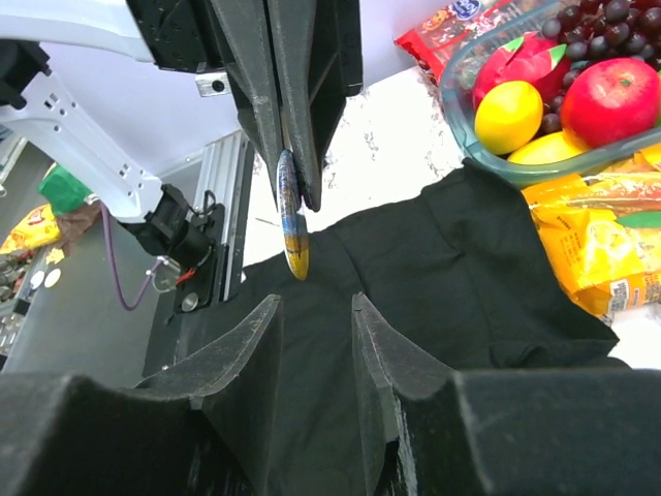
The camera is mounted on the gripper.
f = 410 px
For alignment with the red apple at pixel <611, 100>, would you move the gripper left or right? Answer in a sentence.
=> Relative to the gripper, the red apple at pixel <611, 100> is on the right.
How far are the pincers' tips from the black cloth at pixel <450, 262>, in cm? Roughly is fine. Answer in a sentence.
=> The black cloth at pixel <450, 262> lies roughly 34cm from the fingertips.
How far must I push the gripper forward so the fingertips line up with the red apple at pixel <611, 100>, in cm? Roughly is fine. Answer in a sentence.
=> Depth-wise, along the approach, the red apple at pixel <611, 100> lies in front of the fingers by 24cm.
